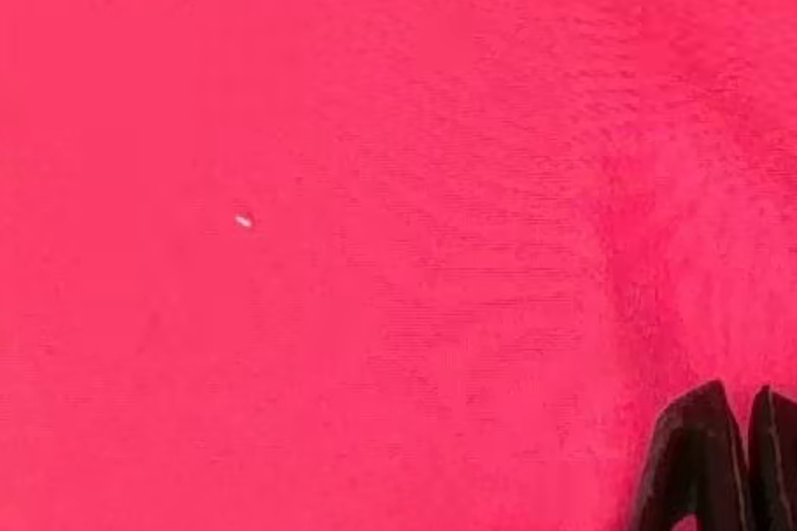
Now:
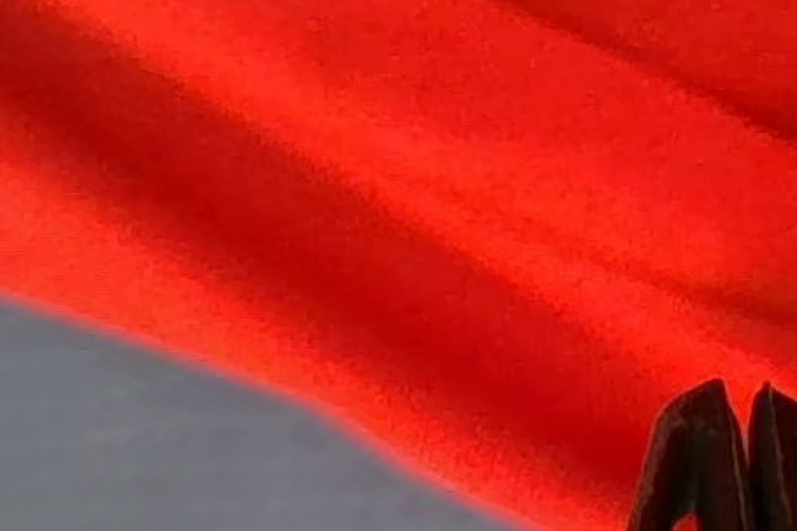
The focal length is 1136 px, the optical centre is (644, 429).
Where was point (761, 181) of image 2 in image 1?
out of view
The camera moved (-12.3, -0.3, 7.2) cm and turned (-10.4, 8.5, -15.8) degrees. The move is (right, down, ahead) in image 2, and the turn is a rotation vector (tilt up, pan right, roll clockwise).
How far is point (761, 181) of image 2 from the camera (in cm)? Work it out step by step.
Match in image 1: out of view, so can't triangulate
Depth by eye ≈ 13.8 cm
